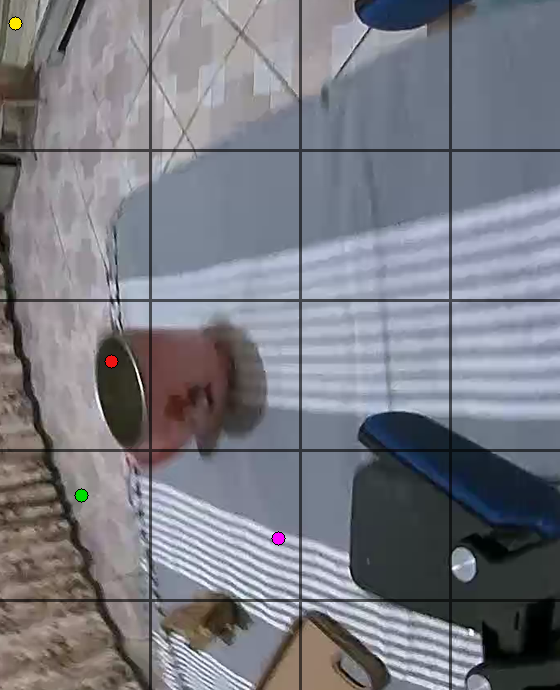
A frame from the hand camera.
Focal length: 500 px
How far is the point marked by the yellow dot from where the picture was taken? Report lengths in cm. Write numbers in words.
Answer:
One hundred forty-six centimetres
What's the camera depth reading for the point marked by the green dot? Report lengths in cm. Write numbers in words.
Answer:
Two hundred five centimetres
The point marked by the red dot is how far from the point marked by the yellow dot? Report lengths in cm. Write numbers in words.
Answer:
One hundred ninety-two centimetres
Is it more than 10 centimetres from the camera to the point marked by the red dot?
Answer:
Yes
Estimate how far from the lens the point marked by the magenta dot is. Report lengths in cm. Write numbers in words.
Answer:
Thirty-one centimetres
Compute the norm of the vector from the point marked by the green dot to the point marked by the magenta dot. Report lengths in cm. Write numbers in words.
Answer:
Two hundred two centimetres
